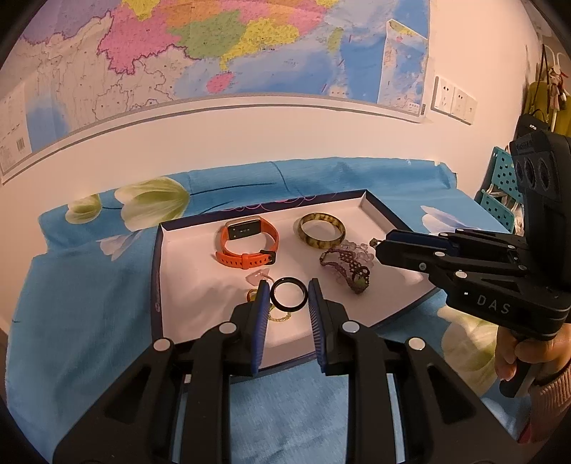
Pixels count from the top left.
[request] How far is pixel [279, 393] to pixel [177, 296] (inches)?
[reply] 5.1 inches.
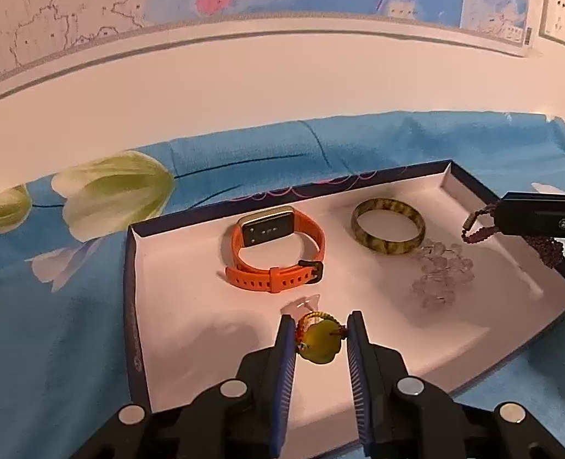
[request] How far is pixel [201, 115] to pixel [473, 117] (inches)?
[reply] 13.5 inches.
